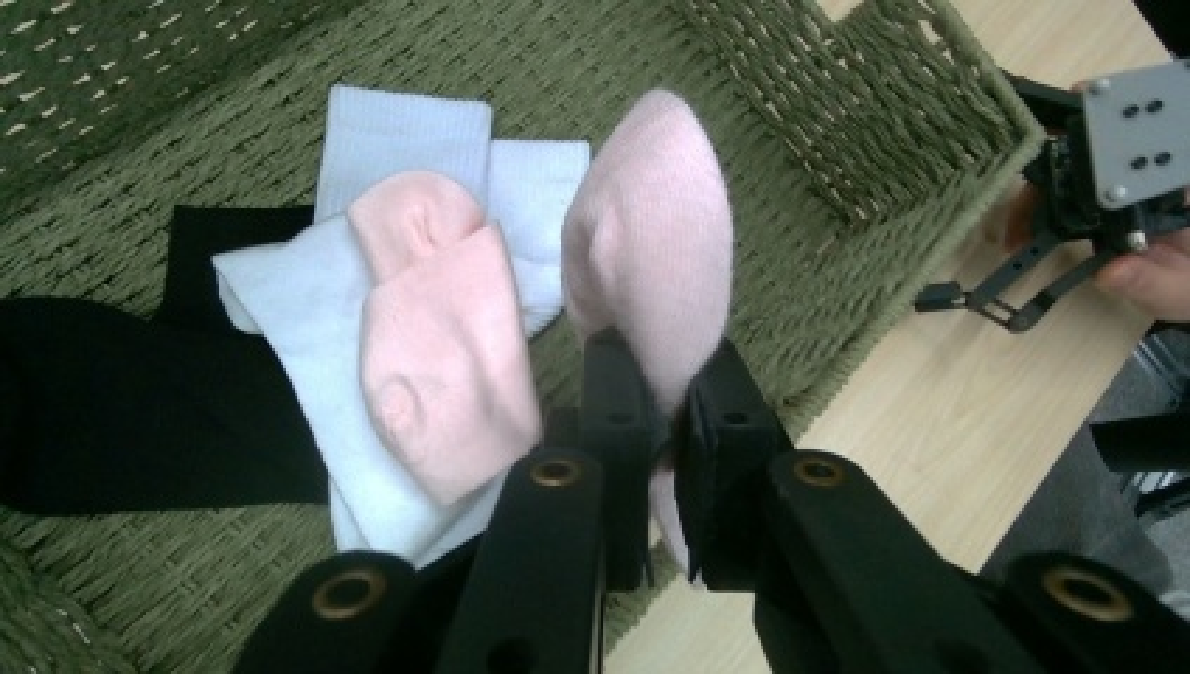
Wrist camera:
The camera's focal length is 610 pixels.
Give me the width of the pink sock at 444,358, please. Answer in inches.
That'd be about 2.2 inches.

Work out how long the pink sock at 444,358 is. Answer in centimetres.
Maybe 12.0 centimetres.

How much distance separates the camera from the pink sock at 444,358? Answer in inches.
Roughly 8.6 inches from the viewpoint.

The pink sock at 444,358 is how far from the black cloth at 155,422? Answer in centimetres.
Roughly 11.3 centimetres in a straight line.

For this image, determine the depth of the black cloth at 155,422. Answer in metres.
Somewhere near 0.225 metres.

